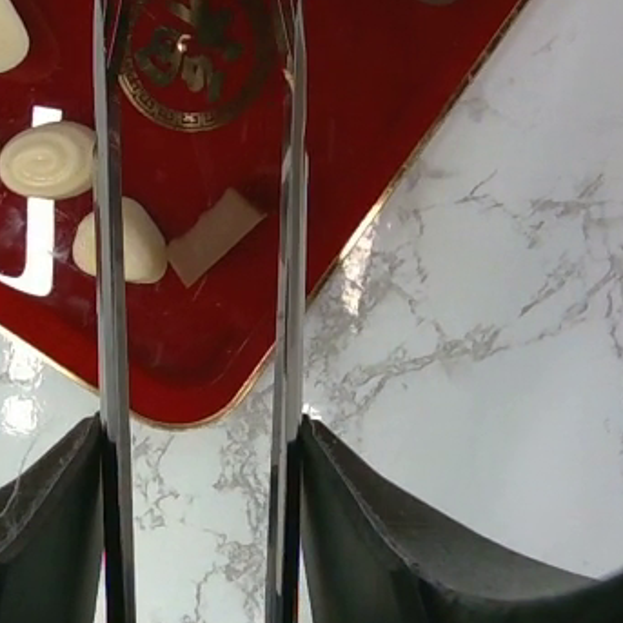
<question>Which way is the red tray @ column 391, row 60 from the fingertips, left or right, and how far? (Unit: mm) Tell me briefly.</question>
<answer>Around 64 mm to the right.</answer>
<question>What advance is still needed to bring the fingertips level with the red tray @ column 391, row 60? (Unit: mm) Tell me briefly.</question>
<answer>Around 142 mm forward.</answer>
